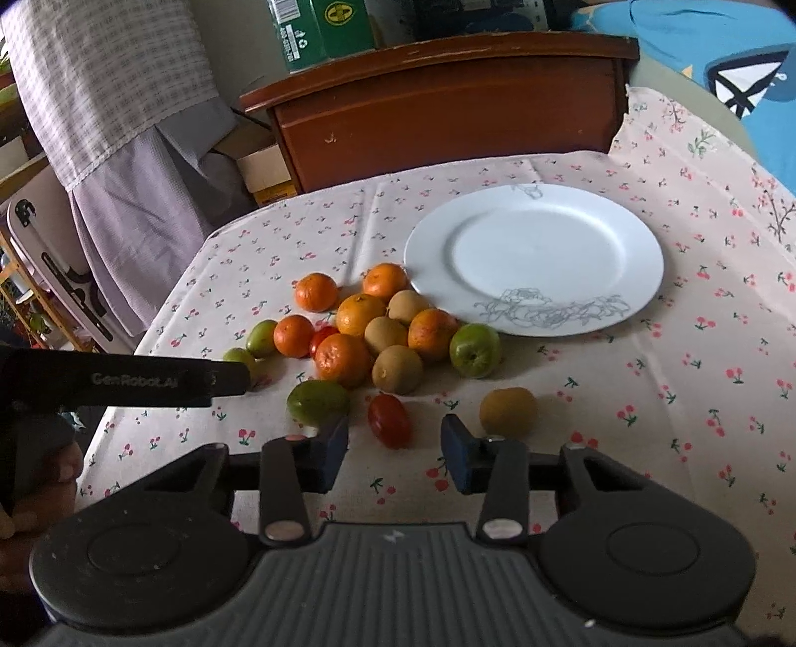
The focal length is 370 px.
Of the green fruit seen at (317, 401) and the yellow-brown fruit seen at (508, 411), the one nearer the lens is the yellow-brown fruit.
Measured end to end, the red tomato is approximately 3.1 cm.
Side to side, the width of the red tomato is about 2.1 cm.
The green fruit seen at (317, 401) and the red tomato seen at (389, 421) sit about 4.2 cm from each other.
